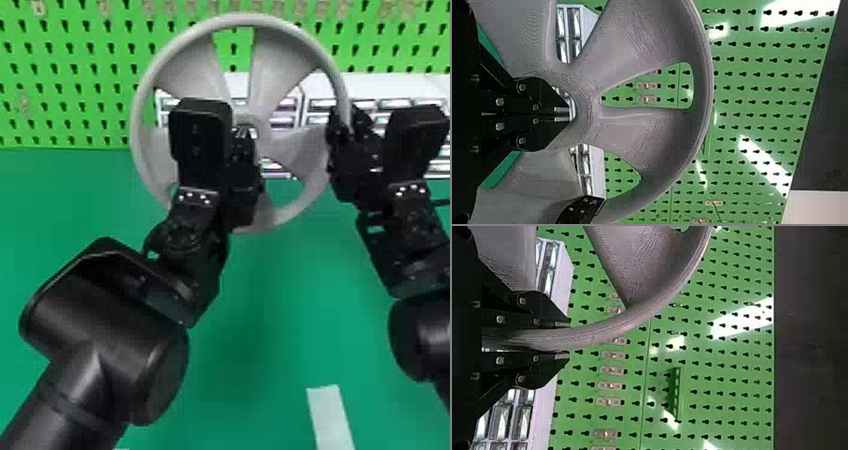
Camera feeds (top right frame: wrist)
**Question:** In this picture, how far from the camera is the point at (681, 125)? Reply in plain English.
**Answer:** From the lens, the point at (681, 125) is about 22.2 cm away.

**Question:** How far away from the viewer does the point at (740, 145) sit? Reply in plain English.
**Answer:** The point at (740, 145) sits 78.0 cm from the camera.

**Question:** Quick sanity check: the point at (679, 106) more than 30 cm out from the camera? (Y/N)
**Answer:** Y

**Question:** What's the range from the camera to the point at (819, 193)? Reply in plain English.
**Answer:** The picture puts the point at (819, 193) at a depth of 93.2 cm.

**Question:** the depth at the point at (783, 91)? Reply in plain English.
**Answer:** In this image, the depth of the point at (783, 91) is roughly 71.7 cm.

